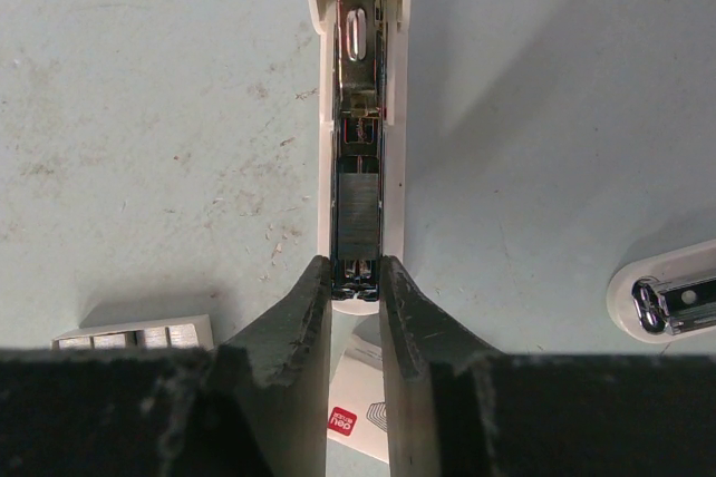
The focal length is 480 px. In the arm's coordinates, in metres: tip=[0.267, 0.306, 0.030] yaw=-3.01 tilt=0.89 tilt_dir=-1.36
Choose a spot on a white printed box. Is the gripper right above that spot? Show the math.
White printed box: at (363, 408)
Going straight down, the gripper lands at: (355, 267)
Error right in the image ~ 0.001 m
Error up in the image ~ -0.048 m
Image right, in the arm's axes = (cos(yaw), sin(yaw)) = (cos(-3.01), sin(-3.01)) = (-0.991, -0.131)
Image up, in the arm's axes = (-sin(yaw), cos(yaw)) = (0.131, -0.991)
Move = error right * image right + error up * image up = 0.001 * (-0.991, -0.131) + (-0.048) * (0.131, -0.991) = (-0.007, 0.047) m
Goal = tip + move = (0.267, 0.306) + (-0.007, 0.047) = (0.260, 0.353) m
Distance to move = sqrt((-0.007)**2 + 0.047**2) = 0.048 m
Lined up (within 0.02 m)? 0.048 >= 0.02, so no
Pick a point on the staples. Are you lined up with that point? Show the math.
Staples: at (135, 334)
Going straight down, the gripper lands at: (355, 267)
Error right in the image ~ -0.083 m
Error up in the image ~ -0.026 m
Image right, in the arm's axes = (cos(yaw), sin(yaw)) = (cos(-3.01), sin(-3.01)) = (-0.991, -0.131)
Image up, in the arm's axes = (-sin(yaw), cos(yaw)) = (0.131, -0.991)
Move = error right * image right + error up * image up = -0.083 * (-0.991, -0.131) + (-0.026) * (0.131, -0.991) = (0.079, 0.037) m
Goal = tip + move = (0.267, 0.306) + (0.079, 0.037) = (0.346, 0.343) m
Distance to move = sqrt(0.079**2 + 0.037**2) = 0.087 m
Lined up (within 0.02 m)? 0.087 >= 0.02, so no
